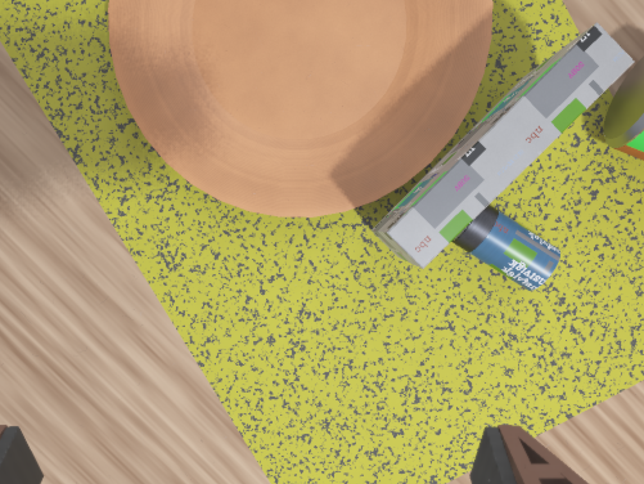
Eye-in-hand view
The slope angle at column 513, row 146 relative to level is 0 deg.
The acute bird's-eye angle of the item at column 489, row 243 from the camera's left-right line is 32 deg.
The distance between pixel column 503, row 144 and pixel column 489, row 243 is 3.5 in.
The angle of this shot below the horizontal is 88 deg.
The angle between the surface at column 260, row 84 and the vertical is 90 deg.
